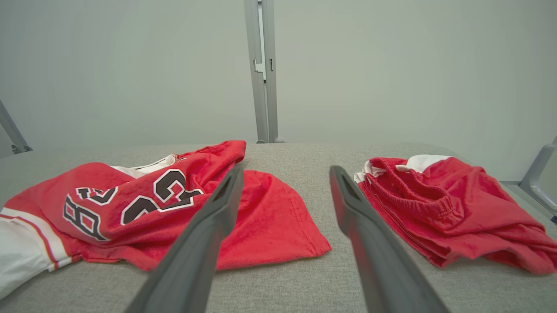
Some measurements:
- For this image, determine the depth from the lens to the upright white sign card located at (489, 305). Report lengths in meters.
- No upright white sign card in this image
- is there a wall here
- Yes
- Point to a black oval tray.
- No black oval tray in this image
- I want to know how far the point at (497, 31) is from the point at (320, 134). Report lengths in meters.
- 0.568 meters
